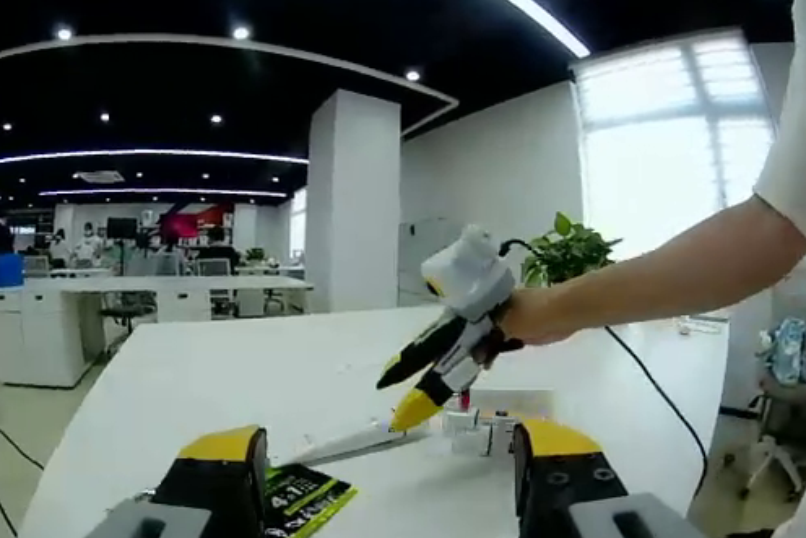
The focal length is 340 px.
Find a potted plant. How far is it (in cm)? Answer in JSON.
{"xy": [572, 249], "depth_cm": 100.3}
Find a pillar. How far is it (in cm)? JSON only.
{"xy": [356, 129], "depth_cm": 297.8}
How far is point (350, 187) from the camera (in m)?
2.973
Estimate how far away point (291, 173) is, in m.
5.119
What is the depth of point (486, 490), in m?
0.257
